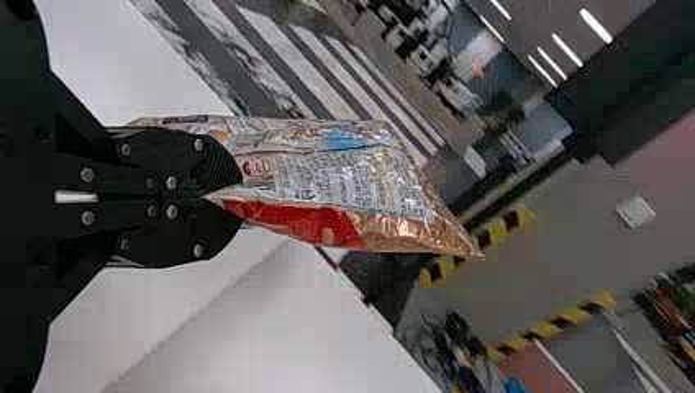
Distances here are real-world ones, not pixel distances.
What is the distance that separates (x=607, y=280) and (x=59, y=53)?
2.345 meters

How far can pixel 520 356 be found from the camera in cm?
224.4

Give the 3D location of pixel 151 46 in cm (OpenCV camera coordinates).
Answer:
(-30.6, -22.6, 53.6)

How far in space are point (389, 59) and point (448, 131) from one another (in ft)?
6.201

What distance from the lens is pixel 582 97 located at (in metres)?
1.195

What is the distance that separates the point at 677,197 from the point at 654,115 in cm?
88.5

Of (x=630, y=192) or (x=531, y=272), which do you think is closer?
(x=630, y=192)

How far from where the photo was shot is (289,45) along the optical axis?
3.597m

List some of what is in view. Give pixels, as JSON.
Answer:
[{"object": "held bag", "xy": [353, 176]}]

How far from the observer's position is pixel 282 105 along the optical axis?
8.432 ft

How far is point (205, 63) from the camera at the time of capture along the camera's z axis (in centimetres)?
219.6

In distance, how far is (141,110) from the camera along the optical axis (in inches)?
17.20

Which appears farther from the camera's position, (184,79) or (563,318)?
(563,318)

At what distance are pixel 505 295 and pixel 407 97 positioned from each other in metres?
4.924

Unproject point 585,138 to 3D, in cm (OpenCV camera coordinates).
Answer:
(73.4, -17.9, 111.3)

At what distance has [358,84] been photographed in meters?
4.489

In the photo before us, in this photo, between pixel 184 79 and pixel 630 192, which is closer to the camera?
pixel 184 79

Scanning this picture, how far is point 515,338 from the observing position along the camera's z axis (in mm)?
2145
